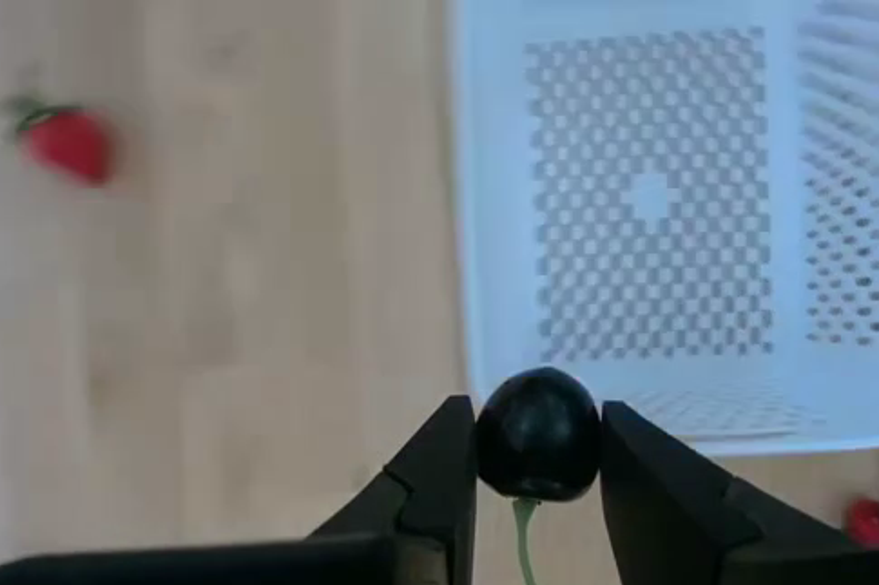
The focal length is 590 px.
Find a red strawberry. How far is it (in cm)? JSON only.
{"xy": [64, 136], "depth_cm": 25.1}
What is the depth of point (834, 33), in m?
0.22
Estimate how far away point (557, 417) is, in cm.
9.9
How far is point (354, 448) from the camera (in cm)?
27.4
